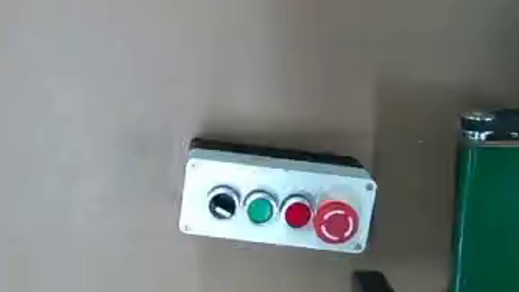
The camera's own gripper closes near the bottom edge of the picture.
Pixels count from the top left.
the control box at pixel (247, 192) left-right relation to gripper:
right
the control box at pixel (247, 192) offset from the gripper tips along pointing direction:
37.2 centimetres
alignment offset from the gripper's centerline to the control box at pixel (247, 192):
3.5 centimetres right, then 9.3 centimetres down
